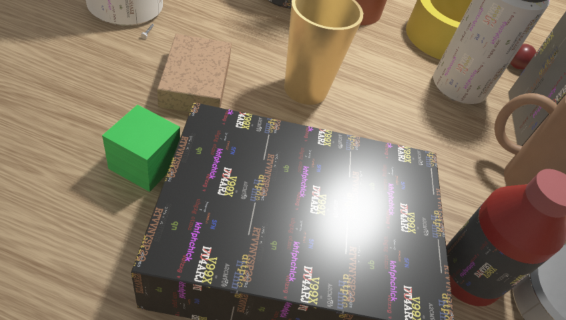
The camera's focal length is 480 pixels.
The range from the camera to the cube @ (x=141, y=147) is 38 centimeters.
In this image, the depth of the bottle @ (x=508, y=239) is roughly 32 centimeters.
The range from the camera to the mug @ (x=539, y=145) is 43 centimeters.
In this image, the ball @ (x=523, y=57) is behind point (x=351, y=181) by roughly 22 centimeters.
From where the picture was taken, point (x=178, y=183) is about 34 centimeters away.
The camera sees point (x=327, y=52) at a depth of 44 centimeters.
